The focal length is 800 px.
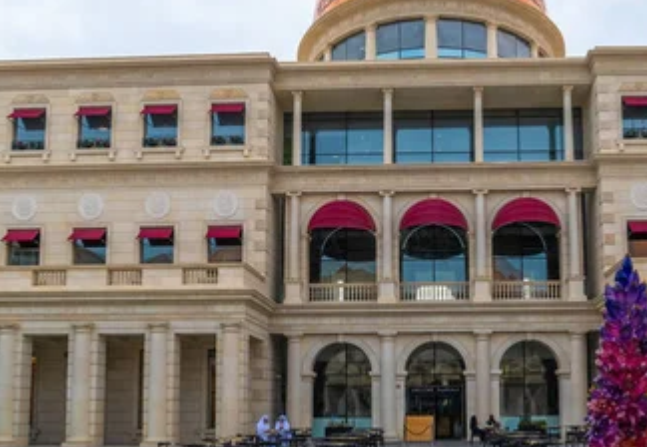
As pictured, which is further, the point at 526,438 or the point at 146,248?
the point at 146,248

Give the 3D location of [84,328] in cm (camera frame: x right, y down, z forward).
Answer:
(-953, 427, 3352)

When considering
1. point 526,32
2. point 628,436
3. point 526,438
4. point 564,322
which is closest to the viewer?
point 628,436

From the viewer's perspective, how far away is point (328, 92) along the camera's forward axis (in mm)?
39134

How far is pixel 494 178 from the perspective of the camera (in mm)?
36655

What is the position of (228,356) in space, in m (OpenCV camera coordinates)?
(-3.71, 5.28, 32.22)

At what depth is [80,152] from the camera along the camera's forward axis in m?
38.9

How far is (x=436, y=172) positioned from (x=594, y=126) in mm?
7602

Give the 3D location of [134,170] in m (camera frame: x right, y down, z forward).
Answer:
(-8.49, -2.36, 38.12)

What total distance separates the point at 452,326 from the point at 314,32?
20730mm

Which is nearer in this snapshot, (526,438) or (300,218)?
(526,438)

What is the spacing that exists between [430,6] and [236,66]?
11.6 m

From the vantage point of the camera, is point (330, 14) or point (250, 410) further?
point (330, 14)

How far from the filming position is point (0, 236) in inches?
1519

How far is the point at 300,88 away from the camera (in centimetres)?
3876

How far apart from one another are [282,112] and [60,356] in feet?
50.7

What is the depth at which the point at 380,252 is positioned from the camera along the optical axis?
3675cm

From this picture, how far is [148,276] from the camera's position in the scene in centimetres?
3383

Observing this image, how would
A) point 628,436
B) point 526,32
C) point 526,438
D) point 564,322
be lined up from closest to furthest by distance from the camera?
point 628,436 → point 526,438 → point 564,322 → point 526,32

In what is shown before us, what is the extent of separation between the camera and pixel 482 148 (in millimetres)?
37461

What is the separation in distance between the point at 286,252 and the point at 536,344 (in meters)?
12.2

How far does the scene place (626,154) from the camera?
34784 mm

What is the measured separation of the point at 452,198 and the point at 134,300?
48.0 ft
